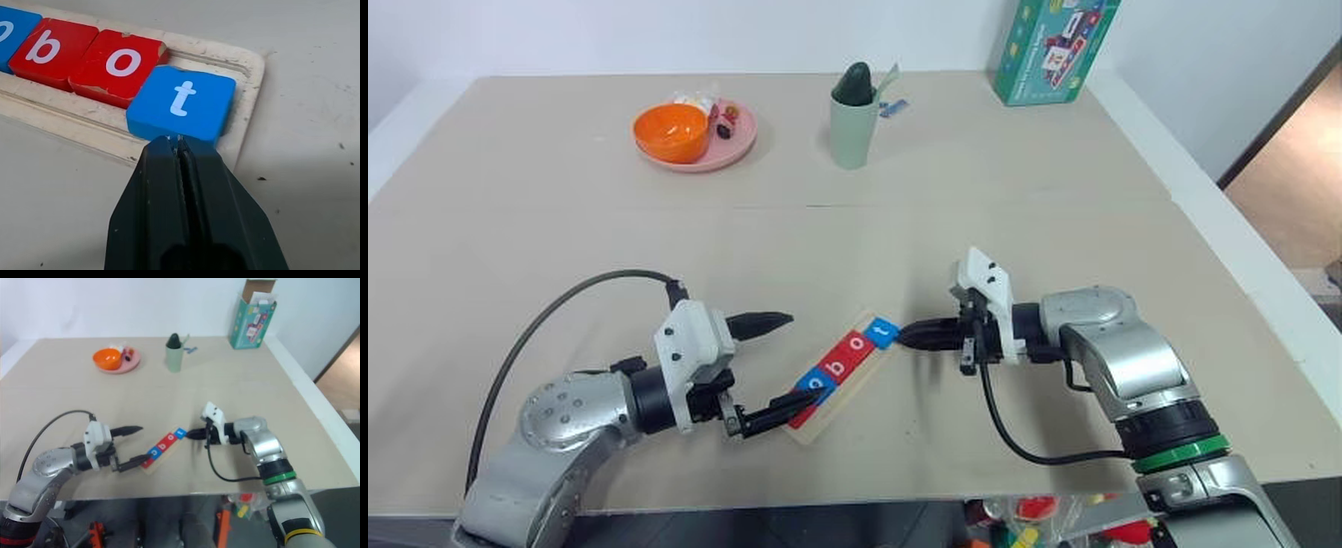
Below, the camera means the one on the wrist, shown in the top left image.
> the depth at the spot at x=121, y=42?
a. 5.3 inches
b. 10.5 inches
a. 5.3 inches
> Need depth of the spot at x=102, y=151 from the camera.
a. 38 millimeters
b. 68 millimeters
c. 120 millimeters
c. 120 millimeters
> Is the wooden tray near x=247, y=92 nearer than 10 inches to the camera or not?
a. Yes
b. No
a. Yes
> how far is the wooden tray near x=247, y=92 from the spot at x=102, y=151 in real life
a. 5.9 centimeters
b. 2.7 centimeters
a. 5.9 centimeters
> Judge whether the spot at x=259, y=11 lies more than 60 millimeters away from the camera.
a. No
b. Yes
b. Yes
